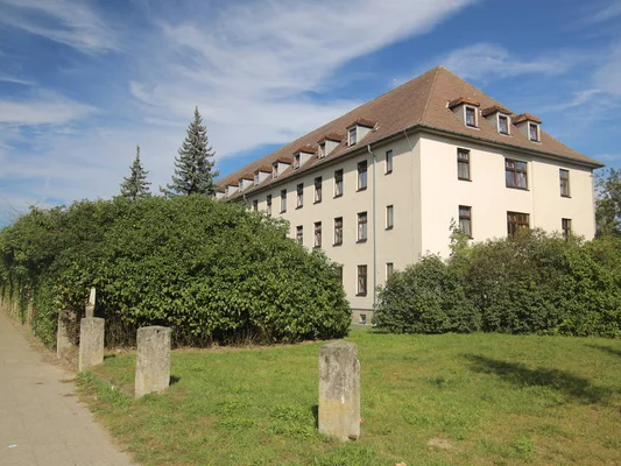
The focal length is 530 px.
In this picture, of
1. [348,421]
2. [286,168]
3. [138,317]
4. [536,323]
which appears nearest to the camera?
[348,421]

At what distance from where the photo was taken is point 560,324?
15.9m

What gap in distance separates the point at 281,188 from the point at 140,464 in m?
33.0

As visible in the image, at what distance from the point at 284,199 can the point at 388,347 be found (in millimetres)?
24594

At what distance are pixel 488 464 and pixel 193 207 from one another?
1113 centimetres

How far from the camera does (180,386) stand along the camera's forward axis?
8126mm

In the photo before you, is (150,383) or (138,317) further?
(138,317)

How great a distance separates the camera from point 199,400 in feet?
23.2

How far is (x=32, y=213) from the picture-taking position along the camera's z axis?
15.0 m

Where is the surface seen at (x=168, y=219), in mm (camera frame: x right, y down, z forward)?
(-3700, -349, 13800)

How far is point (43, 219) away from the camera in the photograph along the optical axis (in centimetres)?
1426

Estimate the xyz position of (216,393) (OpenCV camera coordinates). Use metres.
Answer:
(-1.35, 2.28, 7.56)

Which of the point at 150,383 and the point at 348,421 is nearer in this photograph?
the point at 348,421

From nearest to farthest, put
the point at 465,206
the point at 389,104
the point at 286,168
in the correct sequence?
the point at 465,206 → the point at 389,104 → the point at 286,168

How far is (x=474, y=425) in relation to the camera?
5733mm

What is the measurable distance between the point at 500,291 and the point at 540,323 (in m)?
1.63

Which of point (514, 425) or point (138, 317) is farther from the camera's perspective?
point (138, 317)

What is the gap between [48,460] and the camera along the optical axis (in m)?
5.19

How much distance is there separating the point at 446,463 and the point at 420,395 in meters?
2.69

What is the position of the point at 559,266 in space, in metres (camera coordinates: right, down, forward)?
(7.87, 1.05, 16.78)

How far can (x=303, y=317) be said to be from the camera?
1389 centimetres

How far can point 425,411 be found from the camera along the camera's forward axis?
631cm

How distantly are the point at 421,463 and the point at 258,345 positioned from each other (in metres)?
9.62
